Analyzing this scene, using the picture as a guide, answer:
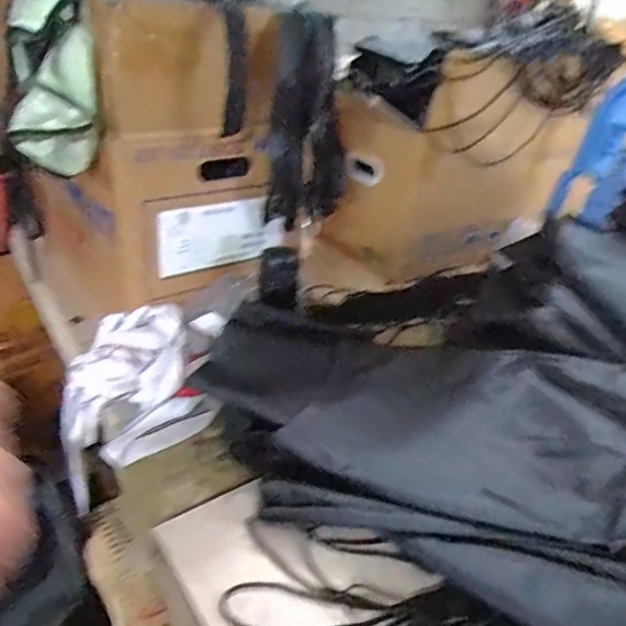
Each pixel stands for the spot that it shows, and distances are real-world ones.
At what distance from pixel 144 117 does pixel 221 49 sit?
12.6cm

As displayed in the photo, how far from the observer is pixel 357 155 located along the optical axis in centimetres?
97.1

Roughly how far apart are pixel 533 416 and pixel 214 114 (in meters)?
0.53

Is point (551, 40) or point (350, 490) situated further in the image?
point (551, 40)

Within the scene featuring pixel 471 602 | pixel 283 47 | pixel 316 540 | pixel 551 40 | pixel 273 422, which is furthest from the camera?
pixel 551 40

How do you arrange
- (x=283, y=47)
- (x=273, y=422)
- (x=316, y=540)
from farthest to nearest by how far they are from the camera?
(x=283, y=47), (x=273, y=422), (x=316, y=540)

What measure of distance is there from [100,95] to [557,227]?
2.171 ft

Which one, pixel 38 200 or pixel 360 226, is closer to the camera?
pixel 38 200

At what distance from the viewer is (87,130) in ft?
2.07

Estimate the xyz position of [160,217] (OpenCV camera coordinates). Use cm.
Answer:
(-20.8, -13.0, 72.8)

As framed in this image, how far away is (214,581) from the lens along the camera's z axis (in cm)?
48.8

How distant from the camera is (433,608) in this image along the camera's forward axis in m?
0.49

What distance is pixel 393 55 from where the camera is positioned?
1.12 metres

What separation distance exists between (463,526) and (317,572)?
14.5cm

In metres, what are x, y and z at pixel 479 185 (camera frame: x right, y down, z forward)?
(0.312, -0.240, 1.018)

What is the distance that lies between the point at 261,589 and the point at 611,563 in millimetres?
311

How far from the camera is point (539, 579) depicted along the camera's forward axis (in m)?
0.48

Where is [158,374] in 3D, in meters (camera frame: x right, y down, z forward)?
(-0.197, 0.079, 0.683)

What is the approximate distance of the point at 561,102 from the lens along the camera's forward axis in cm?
97.5

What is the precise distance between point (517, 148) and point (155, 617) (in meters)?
0.96

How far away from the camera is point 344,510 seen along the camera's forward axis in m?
0.54

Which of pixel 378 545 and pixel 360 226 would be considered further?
pixel 360 226

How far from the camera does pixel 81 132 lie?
62.9 cm
